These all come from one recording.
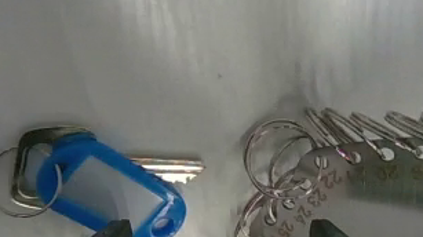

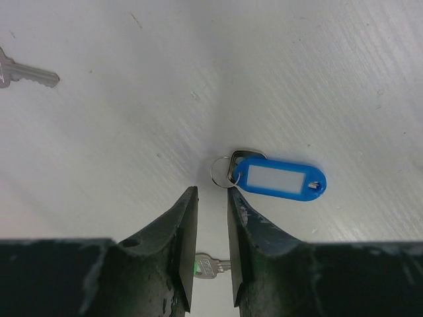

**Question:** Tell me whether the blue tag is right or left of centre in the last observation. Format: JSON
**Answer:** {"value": "right"}

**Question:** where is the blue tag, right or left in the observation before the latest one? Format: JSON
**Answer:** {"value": "left"}

